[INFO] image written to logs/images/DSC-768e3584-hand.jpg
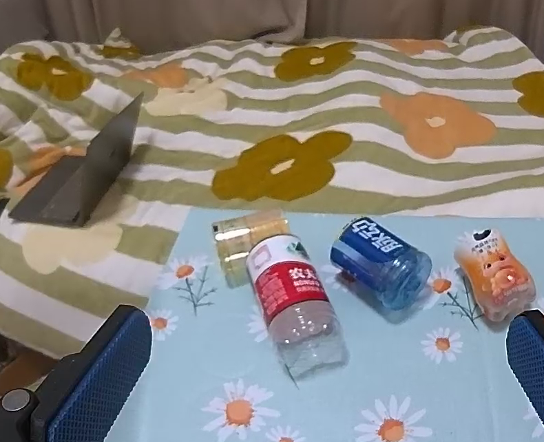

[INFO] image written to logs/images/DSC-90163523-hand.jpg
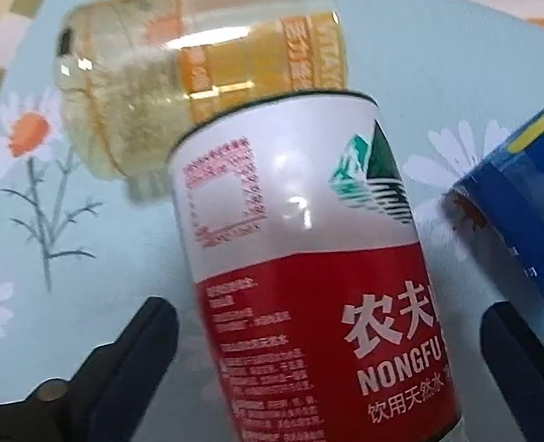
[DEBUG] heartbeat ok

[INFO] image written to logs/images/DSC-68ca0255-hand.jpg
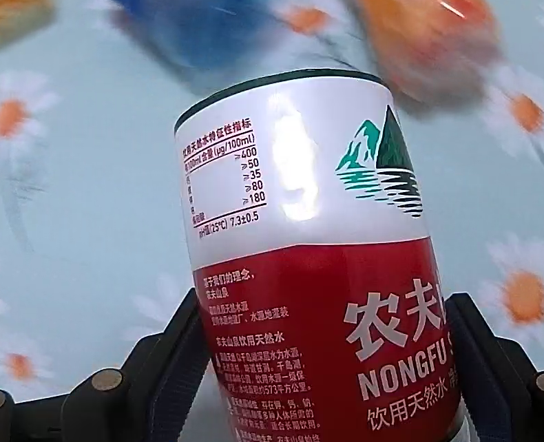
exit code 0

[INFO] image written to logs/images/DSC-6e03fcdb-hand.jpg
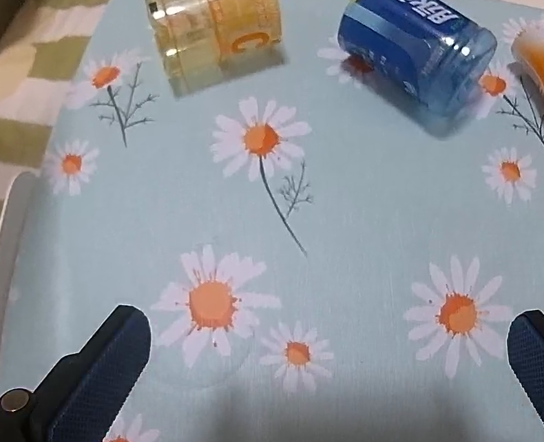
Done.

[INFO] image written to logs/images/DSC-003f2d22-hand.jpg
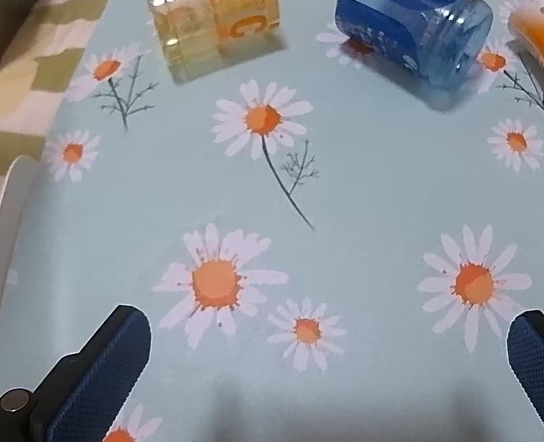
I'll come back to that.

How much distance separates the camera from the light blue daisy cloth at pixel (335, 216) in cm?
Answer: ~22.6 cm.
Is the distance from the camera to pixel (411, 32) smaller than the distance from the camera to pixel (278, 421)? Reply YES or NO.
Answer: NO.
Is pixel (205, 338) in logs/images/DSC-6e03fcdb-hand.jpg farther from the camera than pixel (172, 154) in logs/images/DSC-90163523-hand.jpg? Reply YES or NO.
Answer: YES.
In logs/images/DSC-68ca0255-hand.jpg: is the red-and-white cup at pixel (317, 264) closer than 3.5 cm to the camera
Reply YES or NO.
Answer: NO.
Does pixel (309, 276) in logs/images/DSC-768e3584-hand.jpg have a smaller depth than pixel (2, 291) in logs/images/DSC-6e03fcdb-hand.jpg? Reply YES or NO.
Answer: NO.
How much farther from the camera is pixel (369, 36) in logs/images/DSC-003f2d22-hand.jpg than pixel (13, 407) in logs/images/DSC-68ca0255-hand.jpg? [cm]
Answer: 17.0 cm.
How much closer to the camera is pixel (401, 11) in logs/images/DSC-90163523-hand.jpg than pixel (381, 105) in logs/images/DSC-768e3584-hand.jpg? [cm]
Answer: 82.1 cm.
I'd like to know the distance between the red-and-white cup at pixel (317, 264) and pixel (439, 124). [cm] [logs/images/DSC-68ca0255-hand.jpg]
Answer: ~14.9 cm.
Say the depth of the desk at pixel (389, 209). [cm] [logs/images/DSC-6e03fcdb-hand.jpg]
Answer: ~23.8 cm.
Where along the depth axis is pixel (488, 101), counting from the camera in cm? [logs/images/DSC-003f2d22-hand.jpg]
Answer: ~25.0 cm.
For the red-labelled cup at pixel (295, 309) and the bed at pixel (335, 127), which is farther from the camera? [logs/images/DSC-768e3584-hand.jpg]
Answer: The bed.
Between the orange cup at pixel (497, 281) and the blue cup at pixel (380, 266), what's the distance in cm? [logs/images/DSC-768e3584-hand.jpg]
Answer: ~11.2 cm.
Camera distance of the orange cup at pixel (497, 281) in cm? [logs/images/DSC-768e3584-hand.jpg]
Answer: ~35.5 cm.
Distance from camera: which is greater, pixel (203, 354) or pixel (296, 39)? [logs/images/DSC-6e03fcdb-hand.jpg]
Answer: Pixel (296, 39).
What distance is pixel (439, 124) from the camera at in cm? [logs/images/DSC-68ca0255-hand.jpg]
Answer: ~19.8 cm.
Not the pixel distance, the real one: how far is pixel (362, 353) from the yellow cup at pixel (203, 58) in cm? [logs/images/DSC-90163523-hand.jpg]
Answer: ~7.9 cm.
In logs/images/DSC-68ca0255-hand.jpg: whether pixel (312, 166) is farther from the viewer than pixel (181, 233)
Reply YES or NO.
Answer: NO.
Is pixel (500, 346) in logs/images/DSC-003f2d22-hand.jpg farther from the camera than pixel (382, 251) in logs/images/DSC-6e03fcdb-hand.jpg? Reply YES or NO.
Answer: NO.
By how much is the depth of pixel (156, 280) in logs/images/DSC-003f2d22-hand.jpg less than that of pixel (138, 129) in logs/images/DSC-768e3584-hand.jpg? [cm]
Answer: 86.9 cm.
